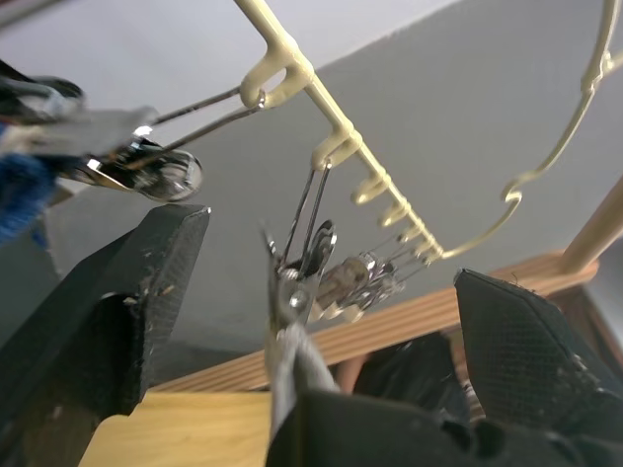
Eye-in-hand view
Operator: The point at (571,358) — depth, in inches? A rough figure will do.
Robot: Around 3 in
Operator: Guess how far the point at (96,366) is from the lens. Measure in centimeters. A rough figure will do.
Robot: Around 6 cm
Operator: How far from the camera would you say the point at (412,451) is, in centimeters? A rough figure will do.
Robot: Around 5 cm
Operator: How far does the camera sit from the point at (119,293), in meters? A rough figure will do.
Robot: Around 0.06 m
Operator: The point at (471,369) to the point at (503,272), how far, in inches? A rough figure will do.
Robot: Around 16 in
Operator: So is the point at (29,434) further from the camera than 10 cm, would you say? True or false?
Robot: False
